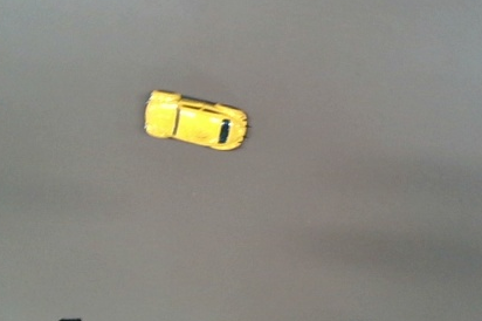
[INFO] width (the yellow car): 44 mm
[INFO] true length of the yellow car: 105 mm
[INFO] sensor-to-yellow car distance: 455 mm
